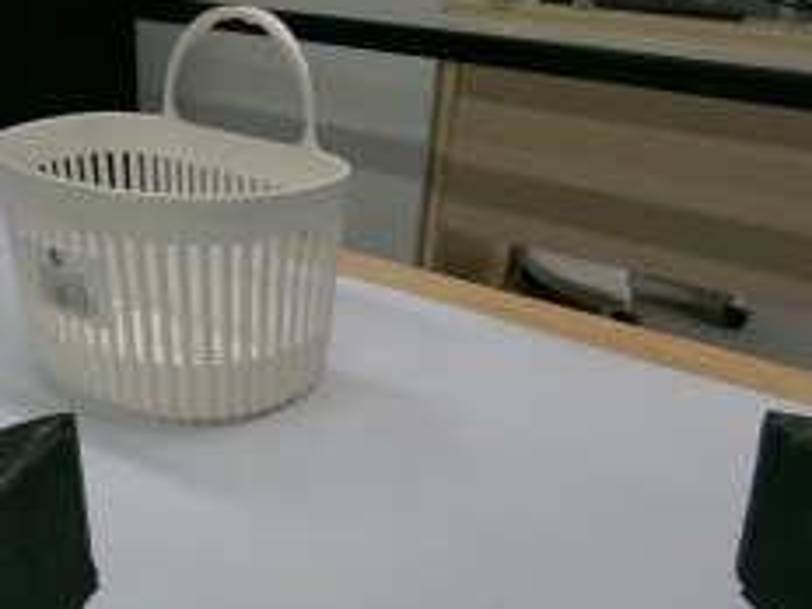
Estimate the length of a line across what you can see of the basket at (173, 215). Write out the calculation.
Real span: about 14.0 cm
Edge pixels: (15, 265), (344, 183)
Span in the image = sqrt((344 - 15)^2 + (265 - 183)^2) = 339 px
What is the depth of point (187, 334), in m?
0.298
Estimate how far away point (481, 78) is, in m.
1.394
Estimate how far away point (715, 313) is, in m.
2.023
